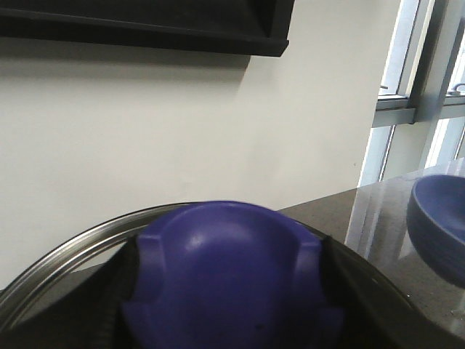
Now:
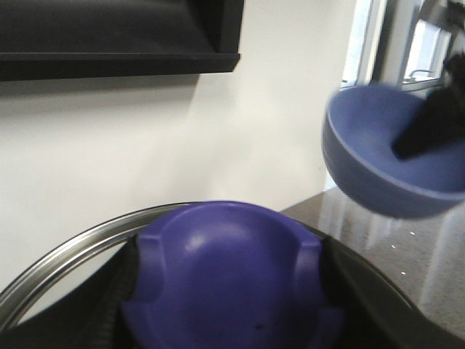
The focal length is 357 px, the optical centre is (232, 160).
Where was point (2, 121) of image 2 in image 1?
[85, 82]
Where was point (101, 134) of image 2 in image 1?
[161, 103]
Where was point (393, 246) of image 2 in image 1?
hidden
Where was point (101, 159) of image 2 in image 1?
[159, 126]
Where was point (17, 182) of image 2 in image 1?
[91, 137]
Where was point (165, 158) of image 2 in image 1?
[212, 133]
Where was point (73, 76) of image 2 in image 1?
[148, 45]
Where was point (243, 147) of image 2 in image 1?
[282, 133]
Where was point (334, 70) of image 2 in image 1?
[375, 69]
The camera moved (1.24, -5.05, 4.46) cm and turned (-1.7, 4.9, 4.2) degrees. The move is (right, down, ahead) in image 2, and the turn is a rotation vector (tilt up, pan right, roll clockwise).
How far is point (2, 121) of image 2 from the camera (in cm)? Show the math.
Same point in image 1: (85, 82)
Lens distortion: small
With the camera's turn undone = (85, 82) rotated by (1.7, -4.9, -4.2) degrees = (41, 80)
Disparity in y = 80 - 121 = -41 px
Pixels from centre = 80 - 160 = -80 px
Depth = (focal length * move down - pixels from centre * move ahead) / disparity = (357 * (-5.05) - (-80) * 4.46) / (-41) = (-1802.85 - (-356.8)) / (-41) = -1446.05 / (-41) = 35.3 cm
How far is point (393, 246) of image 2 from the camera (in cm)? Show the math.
Same point in image 1: hidden, so can't triangulate
Depth by eye ~ 64.6 cm
